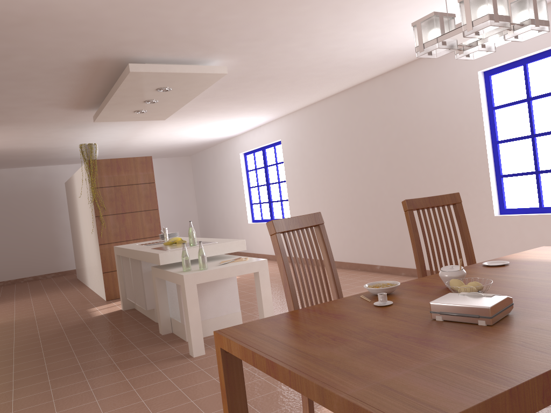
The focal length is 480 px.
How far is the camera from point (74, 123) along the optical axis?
258 inches

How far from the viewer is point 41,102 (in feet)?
17.1

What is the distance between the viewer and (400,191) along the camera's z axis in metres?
5.82

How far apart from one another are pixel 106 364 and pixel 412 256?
3.65 meters

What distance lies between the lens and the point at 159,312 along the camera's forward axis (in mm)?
4479

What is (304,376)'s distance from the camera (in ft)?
3.53

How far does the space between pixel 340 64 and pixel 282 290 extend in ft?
9.06

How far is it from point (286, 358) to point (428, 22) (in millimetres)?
1195

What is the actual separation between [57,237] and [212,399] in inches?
359

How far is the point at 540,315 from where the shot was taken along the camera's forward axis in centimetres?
130

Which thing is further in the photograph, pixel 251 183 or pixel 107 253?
pixel 251 183

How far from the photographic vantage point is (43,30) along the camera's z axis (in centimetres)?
331

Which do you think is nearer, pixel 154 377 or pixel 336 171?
pixel 154 377

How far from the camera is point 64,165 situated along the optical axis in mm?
10888

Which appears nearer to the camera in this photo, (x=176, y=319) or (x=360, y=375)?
(x=360, y=375)

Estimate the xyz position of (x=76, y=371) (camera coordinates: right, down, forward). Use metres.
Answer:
(-1.54, 1.28, 3.70)

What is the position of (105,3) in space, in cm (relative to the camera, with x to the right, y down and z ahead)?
(-107, -128, 301)

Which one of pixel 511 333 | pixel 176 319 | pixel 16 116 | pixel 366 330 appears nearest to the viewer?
pixel 511 333

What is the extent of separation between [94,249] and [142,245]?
2.10 m

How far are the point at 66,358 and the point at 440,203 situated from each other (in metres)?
3.39

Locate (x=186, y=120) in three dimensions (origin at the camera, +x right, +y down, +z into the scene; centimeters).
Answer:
(-135, -132, 728)

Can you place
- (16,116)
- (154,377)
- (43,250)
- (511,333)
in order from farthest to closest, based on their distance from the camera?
(43,250) > (16,116) > (154,377) > (511,333)

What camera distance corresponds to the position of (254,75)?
517cm
